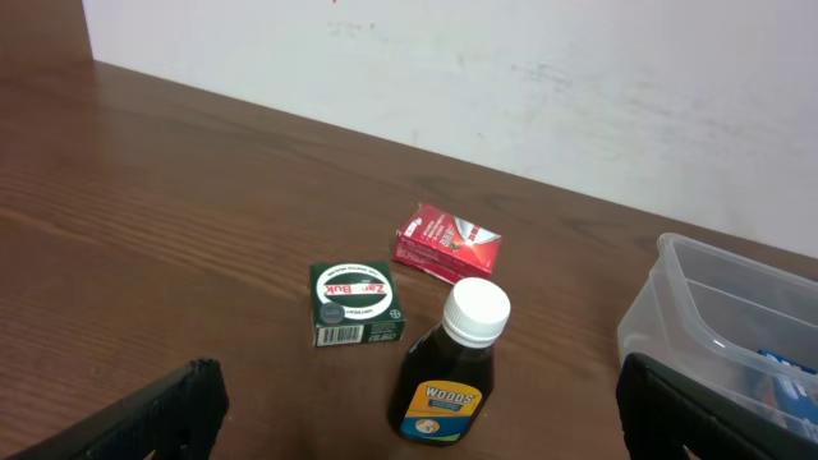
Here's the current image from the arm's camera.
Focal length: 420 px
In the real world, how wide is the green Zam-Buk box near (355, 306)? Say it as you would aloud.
Sixty-one millimetres

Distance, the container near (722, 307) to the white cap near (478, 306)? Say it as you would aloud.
Two hundred twenty-seven millimetres

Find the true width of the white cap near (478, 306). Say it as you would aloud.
Twenty-eight millimetres

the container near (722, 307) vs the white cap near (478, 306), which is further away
The container

